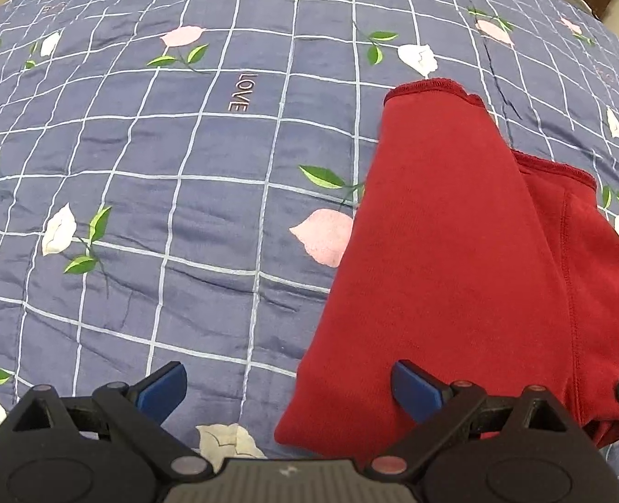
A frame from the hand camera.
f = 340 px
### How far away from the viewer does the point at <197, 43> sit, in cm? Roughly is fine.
About 31 centimetres.

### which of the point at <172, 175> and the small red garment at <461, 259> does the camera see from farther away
The point at <172, 175>.

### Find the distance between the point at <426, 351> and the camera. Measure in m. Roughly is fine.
About 0.16 metres.

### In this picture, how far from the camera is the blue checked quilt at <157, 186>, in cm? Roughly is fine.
About 25 centimetres.

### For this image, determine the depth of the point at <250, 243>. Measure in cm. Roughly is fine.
About 23 centimetres.

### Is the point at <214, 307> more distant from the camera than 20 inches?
No.

